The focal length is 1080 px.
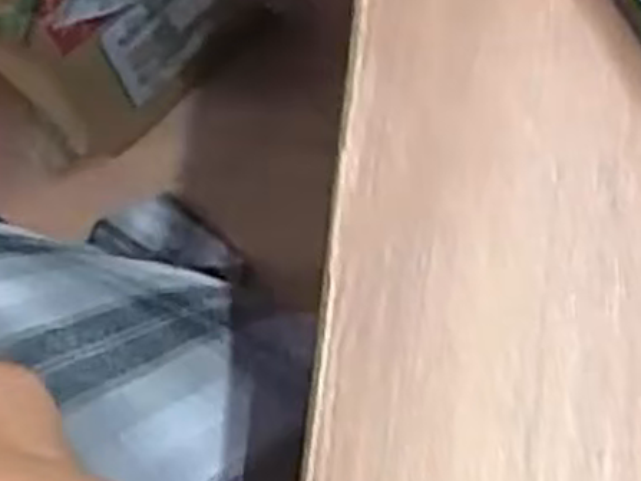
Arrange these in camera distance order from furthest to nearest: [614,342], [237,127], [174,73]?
[237,127]
[174,73]
[614,342]

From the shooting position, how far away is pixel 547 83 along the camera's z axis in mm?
228

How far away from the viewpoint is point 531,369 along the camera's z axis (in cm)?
21.2

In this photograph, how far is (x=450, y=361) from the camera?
0.699 ft

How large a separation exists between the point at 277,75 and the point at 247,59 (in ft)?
0.10

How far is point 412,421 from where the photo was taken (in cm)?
21.0

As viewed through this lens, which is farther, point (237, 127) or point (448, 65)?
point (237, 127)

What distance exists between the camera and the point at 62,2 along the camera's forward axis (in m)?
0.75

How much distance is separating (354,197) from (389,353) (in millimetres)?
33

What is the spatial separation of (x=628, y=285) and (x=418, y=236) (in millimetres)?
44

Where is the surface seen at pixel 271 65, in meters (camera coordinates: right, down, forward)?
(-0.044, -0.161, 0.995)

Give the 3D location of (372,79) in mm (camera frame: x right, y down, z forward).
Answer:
(11, -34, 229)

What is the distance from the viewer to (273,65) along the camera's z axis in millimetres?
995

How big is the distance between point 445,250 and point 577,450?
47 mm

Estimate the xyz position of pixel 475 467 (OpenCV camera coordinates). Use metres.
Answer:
(0.030, 0.044, 0.207)

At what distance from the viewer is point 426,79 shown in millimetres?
229

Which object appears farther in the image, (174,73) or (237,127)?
(237,127)

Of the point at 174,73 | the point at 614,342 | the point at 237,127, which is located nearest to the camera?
the point at 614,342

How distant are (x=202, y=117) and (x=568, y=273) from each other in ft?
2.83

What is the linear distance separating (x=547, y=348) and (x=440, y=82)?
0.198ft

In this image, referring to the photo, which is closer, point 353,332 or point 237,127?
point 353,332

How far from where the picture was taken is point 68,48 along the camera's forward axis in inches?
30.99

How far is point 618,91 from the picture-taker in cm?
22.7
